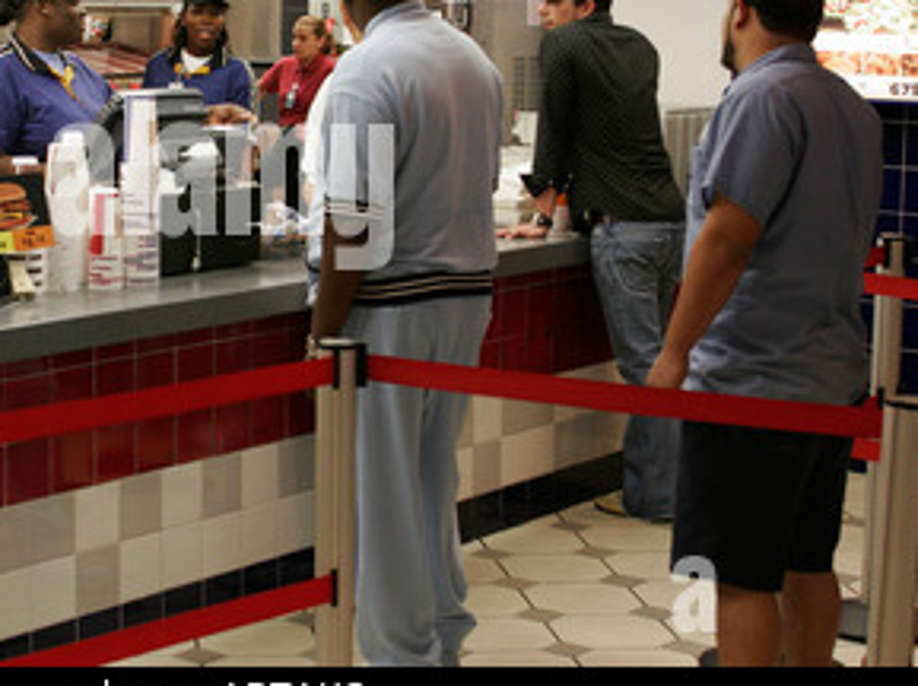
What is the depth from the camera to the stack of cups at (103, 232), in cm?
484.4
